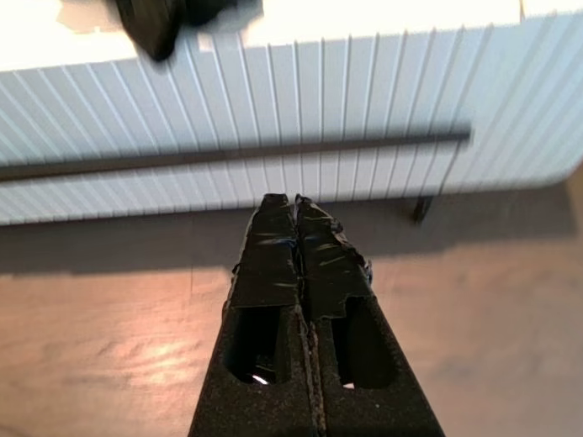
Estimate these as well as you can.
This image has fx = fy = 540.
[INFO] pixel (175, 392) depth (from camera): 28.3 inches
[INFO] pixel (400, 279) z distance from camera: 30.2 inches
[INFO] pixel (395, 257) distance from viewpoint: 30.7 inches
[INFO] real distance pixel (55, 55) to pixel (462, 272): 22.8 inches
